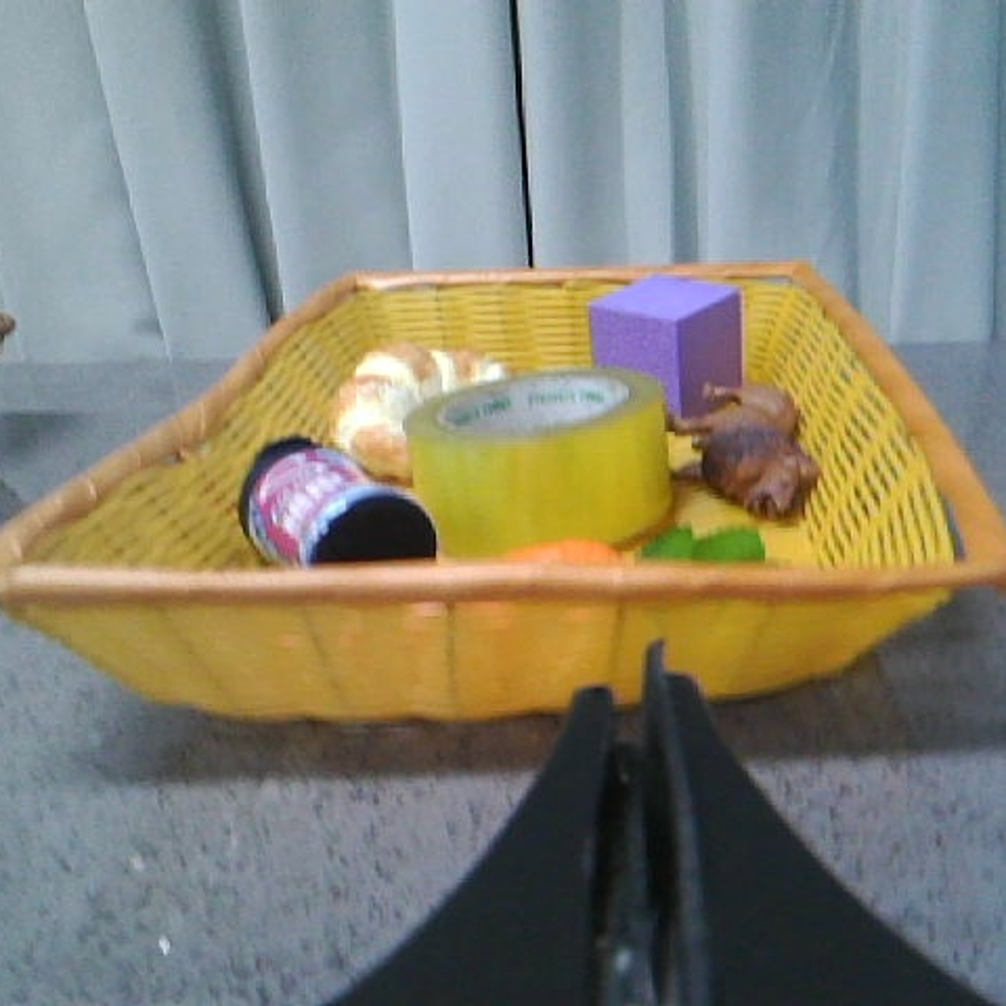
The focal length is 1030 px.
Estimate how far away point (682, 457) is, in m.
0.518
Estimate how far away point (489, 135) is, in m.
0.717
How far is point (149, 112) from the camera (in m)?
0.718
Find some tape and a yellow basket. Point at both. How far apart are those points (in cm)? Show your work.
Tape: pixel (537, 453), depth ≈ 39.2 cm
Yellow basket: pixel (476, 640), depth ≈ 27.9 cm
Gap across the image ≈ 5.4 cm
Depth gap = 39.2 - 27.9 = 11.3 cm
Distance = √(gap across the image² + depth gap²) = √(5.4² + 11.3²) = 12.5 cm
